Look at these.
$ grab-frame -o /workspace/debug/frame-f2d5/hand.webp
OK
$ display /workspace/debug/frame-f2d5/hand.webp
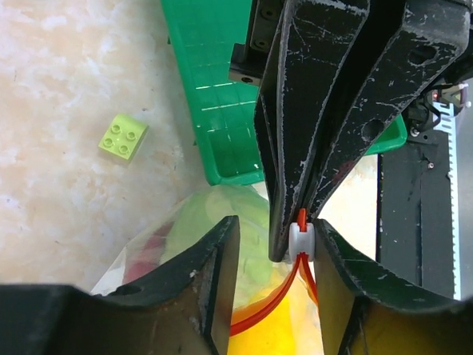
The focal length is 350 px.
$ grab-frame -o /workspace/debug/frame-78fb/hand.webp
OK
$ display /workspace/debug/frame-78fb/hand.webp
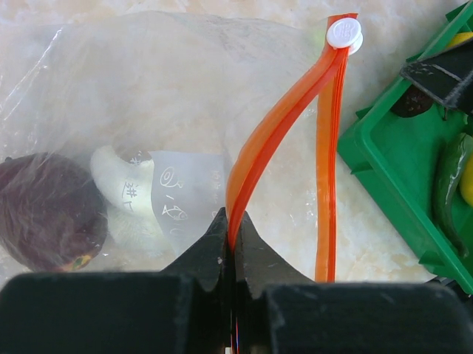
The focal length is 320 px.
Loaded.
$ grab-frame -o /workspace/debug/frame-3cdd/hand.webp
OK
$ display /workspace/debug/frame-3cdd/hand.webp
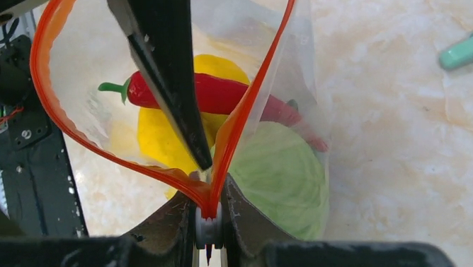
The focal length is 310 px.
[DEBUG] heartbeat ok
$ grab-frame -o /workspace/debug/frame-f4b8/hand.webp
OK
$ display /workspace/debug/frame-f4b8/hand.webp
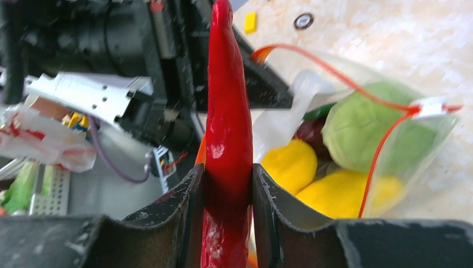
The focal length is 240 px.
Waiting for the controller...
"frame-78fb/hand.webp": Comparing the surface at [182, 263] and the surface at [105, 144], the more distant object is the surface at [105, 144].
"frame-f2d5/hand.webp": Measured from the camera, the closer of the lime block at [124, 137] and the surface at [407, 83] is the surface at [407, 83].
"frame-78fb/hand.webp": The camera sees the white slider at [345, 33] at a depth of 14.5cm.
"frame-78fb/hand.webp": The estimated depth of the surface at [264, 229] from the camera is 33.4cm.
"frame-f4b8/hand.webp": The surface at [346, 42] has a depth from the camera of 41.5cm.
